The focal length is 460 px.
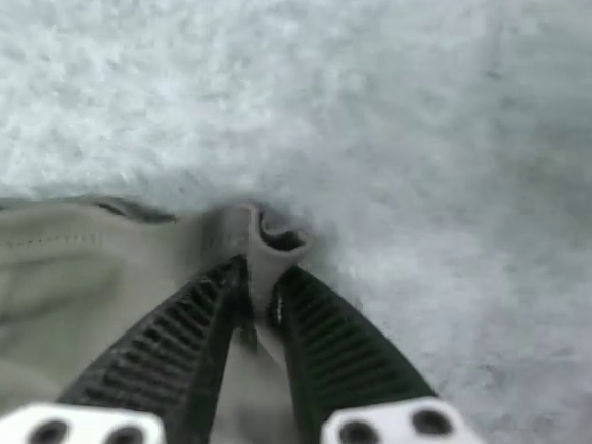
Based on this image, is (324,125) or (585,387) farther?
(585,387)

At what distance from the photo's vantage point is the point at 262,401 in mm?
141

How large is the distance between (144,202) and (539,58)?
96mm

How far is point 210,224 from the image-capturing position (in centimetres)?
11.9

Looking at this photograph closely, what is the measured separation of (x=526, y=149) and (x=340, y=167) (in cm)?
4.2

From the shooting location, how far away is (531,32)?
0.095 metres

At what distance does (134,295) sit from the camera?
0.414ft

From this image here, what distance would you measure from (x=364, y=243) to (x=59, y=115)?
0.081 m

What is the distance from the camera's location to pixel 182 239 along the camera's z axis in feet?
0.390

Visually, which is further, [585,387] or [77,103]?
[585,387]

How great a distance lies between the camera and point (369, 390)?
8.7 centimetres

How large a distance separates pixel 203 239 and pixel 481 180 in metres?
0.070

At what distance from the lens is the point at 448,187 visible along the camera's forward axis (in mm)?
114

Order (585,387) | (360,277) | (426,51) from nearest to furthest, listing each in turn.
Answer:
(426,51), (360,277), (585,387)

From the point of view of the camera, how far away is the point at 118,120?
0.107 m

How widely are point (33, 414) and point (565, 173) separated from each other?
0.393 ft

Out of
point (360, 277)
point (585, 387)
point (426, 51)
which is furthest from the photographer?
point (585, 387)

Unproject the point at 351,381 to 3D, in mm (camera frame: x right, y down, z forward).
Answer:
(10, 30, 90)

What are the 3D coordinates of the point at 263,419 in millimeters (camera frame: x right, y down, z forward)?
(-10, 61, 144)

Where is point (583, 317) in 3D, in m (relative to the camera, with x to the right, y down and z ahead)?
(0.081, 0.027, 0.135)

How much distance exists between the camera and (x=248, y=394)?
0.140 metres

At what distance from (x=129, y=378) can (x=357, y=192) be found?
0.065 meters

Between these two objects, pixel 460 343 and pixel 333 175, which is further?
pixel 460 343
